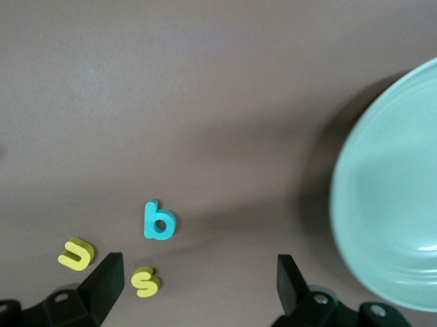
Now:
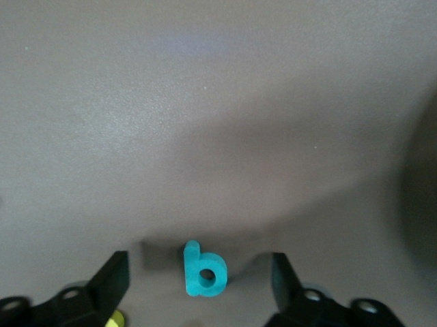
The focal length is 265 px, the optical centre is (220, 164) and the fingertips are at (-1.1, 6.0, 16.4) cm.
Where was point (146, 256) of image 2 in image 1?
[116, 205]
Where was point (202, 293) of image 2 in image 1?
[155, 237]
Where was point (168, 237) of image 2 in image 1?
[136, 193]
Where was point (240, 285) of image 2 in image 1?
[183, 234]
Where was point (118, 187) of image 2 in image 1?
[102, 152]
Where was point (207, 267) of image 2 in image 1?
[161, 218]
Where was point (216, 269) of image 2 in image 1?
[168, 221]
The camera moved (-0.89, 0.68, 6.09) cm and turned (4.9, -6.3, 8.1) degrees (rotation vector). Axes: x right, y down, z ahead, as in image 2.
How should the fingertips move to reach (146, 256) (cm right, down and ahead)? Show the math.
Same point in image 1: (116, 205)
Lens distortion: small, but the parallax is too slight for a reliable depth
Depth by eye ≈ 16.1 cm
Right of the camera = (x - centre x) * depth / focal length = (146 - 220) * 16.1 / 265 = -4.5 cm
Down from the camera = (y - centre y) * depth / focal length = (256 - 164) * 16.1 / 265 = 5.6 cm
Offset = (right, down, depth) - fingertips = (-4.5, 5.6, 16.1) - (-1.1, 6.0, 16.4) = (-3.4, -0.4, -0.3) cm
Between the fingers? maybe
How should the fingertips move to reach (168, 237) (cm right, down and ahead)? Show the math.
Same point in image 1: (136, 193)
Lens distortion: small, but the parallax is too slight for a reliable depth
Depth by eye ≈ 15.8 cm
Right of the camera = (x - centre x) * depth / focal length = (168 - 220) * 15.8 / 265 = -3.1 cm
Down from the camera = (y - centre y) * depth / focal length = (237 - 164) * 15.8 / 265 = 4.4 cm
Offset = (right, down, depth) - fingertips = (-3.1, 4.4, 15.8) - (-1.1, 6.0, 16.4) = (-2.0, -1.6, -0.6) cm
Between the fingers? maybe
